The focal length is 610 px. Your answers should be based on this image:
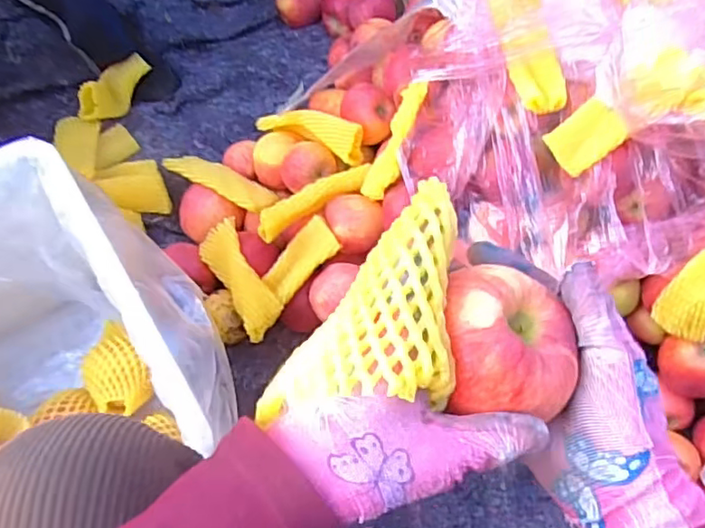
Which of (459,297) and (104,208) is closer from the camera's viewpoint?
(459,297)

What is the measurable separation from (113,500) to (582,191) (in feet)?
1.707

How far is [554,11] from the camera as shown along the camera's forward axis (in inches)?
24.07

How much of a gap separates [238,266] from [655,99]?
47.3 cm

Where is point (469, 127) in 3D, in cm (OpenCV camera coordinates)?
(12.5, -14.6, 64.8)

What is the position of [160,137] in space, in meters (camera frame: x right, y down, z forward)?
(-0.278, -0.183, 0.881)

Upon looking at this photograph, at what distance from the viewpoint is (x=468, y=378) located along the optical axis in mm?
266

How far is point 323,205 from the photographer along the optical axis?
0.726m

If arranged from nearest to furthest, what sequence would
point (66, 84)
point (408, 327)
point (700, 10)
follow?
point (408, 327)
point (700, 10)
point (66, 84)

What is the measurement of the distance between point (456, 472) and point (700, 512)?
10.9 cm

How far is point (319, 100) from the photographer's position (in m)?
0.778

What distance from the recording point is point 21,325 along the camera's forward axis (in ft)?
2.267

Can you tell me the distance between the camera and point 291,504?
0.235 m

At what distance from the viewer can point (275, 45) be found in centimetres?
99.8

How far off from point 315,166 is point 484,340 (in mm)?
518

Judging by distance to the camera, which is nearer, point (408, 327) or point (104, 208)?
point (408, 327)

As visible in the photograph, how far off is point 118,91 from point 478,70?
543 mm

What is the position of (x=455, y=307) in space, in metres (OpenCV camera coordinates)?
(0.046, 0.020, 0.271)

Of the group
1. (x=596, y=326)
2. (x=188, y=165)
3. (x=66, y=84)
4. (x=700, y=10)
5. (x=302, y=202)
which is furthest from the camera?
(x=66, y=84)

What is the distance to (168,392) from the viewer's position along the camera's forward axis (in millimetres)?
475

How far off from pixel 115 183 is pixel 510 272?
2.089 ft

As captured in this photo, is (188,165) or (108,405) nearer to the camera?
(108,405)

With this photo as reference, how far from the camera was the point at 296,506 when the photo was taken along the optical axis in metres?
0.236
